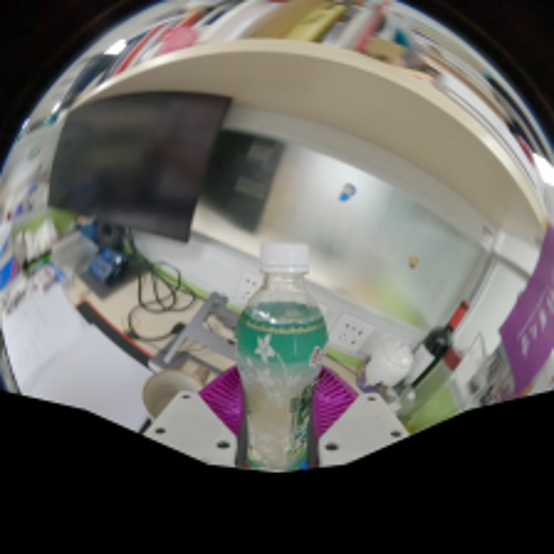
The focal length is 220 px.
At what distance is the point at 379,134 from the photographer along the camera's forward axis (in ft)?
0.87

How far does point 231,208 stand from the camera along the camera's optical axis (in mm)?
468

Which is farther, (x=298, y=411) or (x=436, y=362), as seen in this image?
(x=436, y=362)

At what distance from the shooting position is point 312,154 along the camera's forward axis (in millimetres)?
376

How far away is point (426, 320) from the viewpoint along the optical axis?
0.45 meters

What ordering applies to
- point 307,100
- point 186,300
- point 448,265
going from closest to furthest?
point 307,100 → point 448,265 → point 186,300

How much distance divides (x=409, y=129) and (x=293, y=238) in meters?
0.33

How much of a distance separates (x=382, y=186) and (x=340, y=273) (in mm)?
208

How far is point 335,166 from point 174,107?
0.35 meters

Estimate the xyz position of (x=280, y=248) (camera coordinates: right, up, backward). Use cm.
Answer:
(0.2, 1.4, -11.2)

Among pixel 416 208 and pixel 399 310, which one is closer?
pixel 416 208

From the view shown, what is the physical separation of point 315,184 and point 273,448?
42.9 cm

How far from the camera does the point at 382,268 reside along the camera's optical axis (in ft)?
1.42

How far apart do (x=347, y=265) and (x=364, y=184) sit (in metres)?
0.18

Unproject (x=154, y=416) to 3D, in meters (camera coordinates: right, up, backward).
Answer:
(-0.152, -0.174, -0.189)

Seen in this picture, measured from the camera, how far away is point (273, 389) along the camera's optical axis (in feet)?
0.36

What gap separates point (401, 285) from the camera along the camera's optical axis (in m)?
0.43

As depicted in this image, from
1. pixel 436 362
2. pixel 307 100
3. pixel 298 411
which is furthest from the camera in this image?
pixel 436 362

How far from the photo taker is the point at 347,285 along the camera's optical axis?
18.50 inches

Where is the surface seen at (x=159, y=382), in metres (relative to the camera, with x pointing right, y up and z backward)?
(-0.159, -0.143, -0.234)

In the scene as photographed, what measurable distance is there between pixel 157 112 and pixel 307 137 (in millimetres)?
323

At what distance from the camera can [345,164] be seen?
14.47 inches

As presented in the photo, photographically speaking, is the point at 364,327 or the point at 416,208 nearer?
the point at 416,208
